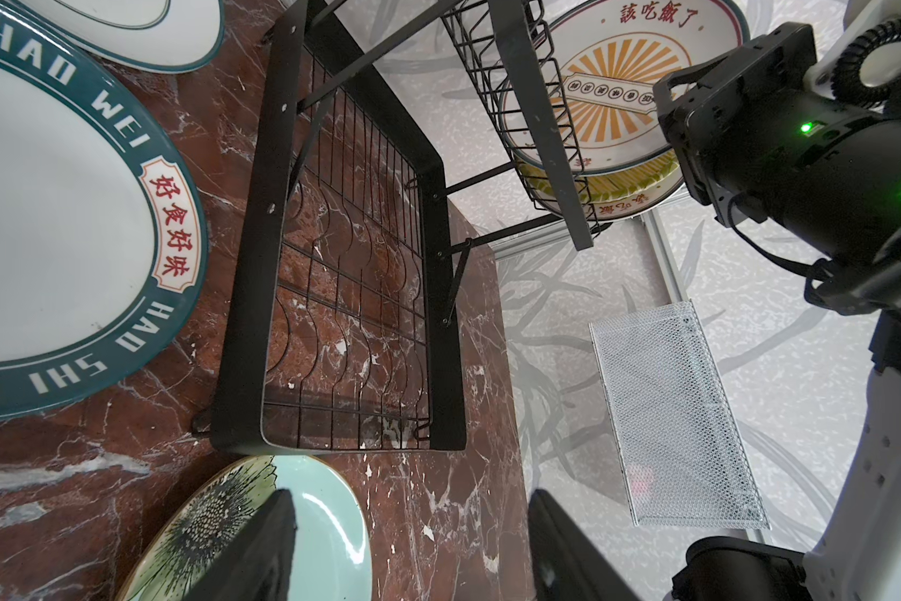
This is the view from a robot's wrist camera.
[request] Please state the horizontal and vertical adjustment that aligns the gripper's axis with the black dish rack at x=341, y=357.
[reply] Move the gripper 0.078 m to the left and 0.129 m down.
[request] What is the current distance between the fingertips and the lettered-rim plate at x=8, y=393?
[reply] Around 0.195 m to the lettered-rim plate at x=8, y=393.
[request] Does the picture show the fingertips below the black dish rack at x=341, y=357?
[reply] Yes.
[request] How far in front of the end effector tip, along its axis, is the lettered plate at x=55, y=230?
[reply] Looks like 0.132 m.
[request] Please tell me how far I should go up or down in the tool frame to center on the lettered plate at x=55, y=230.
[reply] The gripper's vertical error to the lettered plate at x=55, y=230, expressed in its own frame, is 0.033 m up.
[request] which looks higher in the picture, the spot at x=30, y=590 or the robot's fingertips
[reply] In the picture, the robot's fingertips appear higher than the spot at x=30, y=590.
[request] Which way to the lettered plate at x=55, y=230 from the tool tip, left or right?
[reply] I'd say left.
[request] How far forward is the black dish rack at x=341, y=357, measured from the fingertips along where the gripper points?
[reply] 0.251 m.
